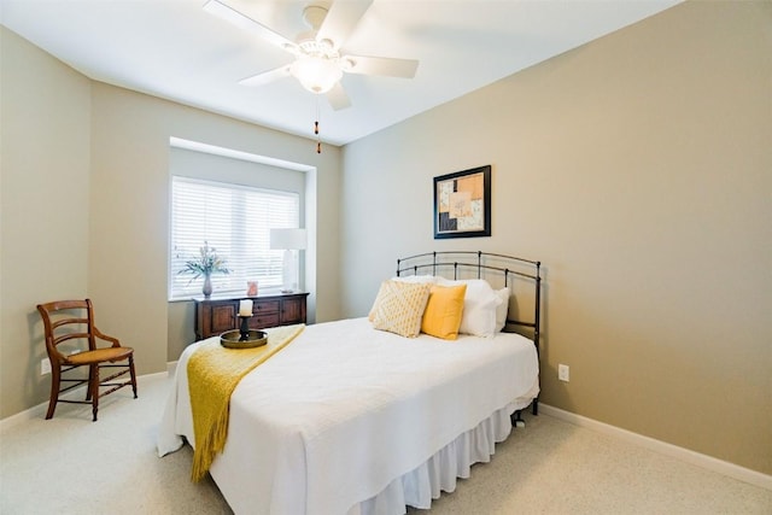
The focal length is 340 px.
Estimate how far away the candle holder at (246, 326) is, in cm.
227.9
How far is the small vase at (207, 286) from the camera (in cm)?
387.4
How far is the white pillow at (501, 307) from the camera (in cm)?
276.8
